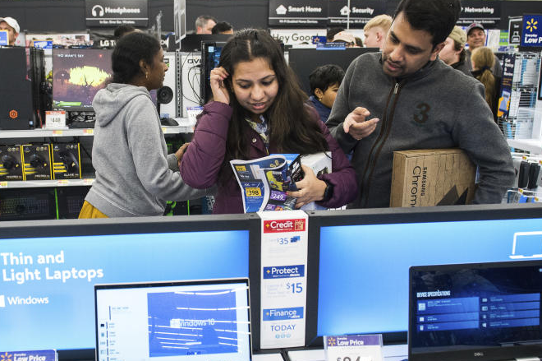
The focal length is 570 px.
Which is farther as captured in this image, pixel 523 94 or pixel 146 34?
pixel 523 94

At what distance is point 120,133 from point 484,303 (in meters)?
1.42

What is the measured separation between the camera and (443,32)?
1.78 metres

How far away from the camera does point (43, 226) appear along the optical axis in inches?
49.8

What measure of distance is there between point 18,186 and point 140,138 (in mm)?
2469

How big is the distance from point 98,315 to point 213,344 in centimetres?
25

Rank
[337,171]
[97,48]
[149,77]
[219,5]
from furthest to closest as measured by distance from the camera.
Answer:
[219,5]
[97,48]
[149,77]
[337,171]

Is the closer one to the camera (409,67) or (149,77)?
(409,67)

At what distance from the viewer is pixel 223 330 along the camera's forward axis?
1203 millimetres

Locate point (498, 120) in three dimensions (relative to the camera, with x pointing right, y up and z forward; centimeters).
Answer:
(215, 56, 565)

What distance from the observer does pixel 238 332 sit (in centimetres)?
121

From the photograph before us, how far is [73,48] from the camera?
14.7 feet

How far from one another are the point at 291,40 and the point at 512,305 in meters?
8.64

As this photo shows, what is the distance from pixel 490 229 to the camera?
1.48 m

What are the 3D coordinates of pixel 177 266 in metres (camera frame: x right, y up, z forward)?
(-0.22, -0.21, 1.33)

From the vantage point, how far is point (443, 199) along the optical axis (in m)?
1.77

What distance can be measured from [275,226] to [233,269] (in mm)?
147

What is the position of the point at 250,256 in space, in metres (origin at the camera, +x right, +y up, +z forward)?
(-0.05, -0.18, 1.35)

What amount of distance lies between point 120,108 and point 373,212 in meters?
1.16

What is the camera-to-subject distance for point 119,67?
228 centimetres

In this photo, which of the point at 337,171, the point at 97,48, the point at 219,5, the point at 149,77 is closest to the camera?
the point at 337,171

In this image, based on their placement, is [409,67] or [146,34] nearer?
[409,67]

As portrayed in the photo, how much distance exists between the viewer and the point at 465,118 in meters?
1.80
